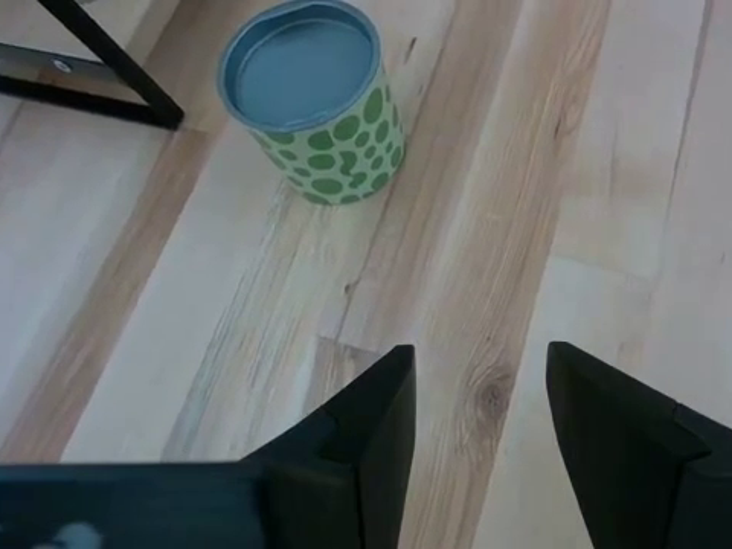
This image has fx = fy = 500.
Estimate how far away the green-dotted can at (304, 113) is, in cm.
19.2
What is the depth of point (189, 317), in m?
0.223
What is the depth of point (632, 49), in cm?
23.9
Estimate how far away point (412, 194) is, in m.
0.229
